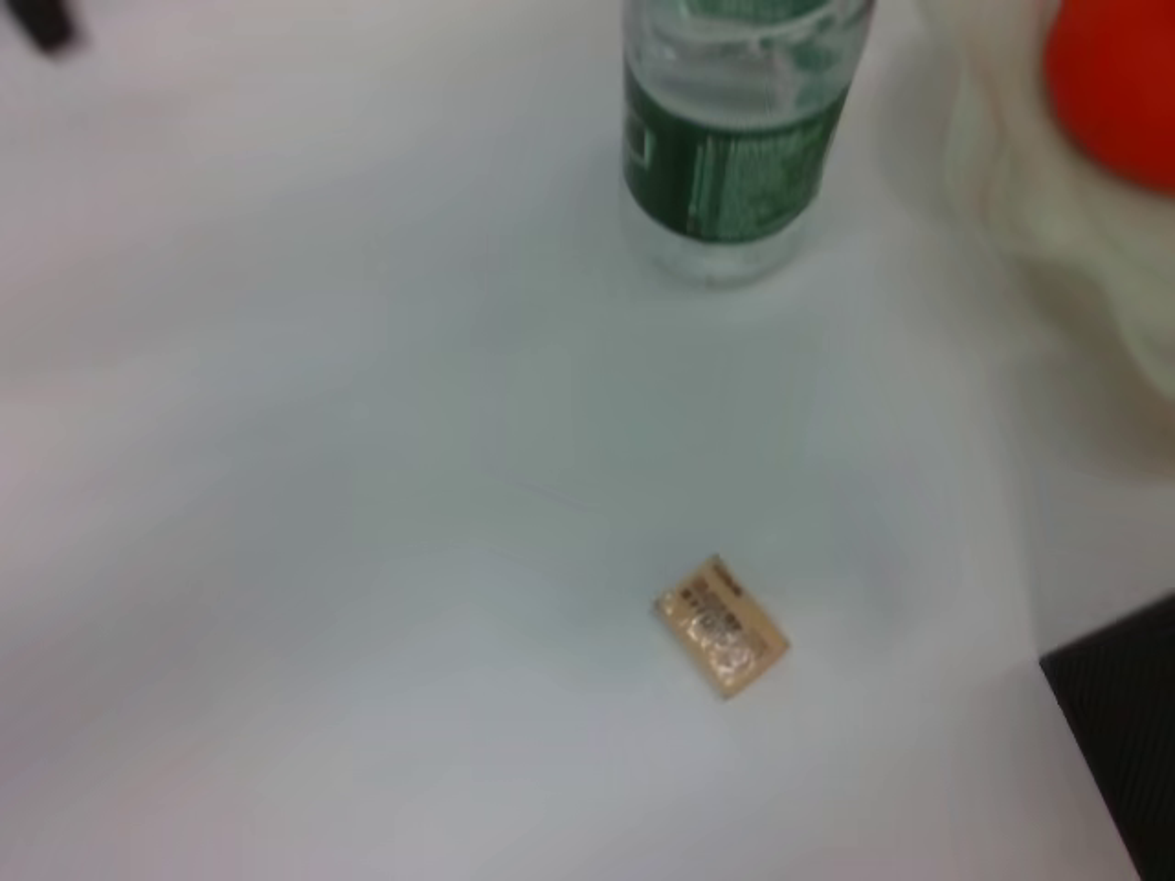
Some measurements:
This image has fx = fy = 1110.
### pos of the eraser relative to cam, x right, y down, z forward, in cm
(3.2, 4.9, 29.3)

